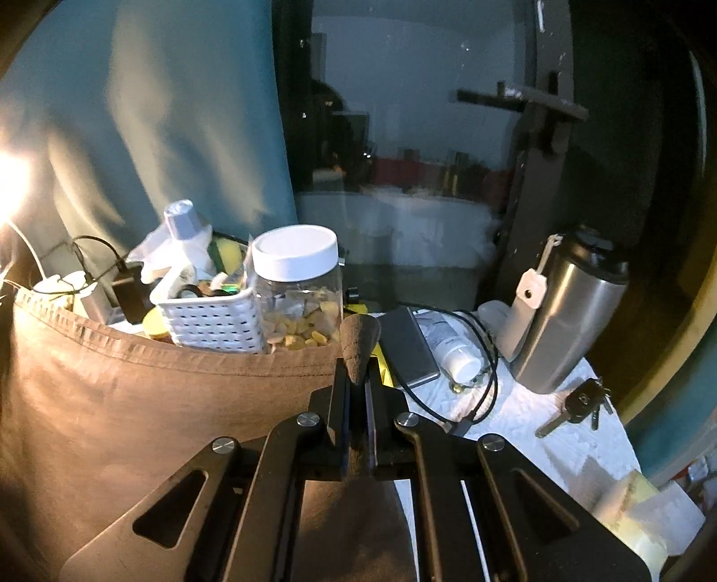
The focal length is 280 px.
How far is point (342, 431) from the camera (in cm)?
7.6
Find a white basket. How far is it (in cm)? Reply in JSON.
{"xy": [222, 324], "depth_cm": 20.6}
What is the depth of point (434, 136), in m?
0.273
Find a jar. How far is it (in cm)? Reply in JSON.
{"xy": [300, 297], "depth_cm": 20.1}
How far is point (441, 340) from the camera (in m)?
0.278
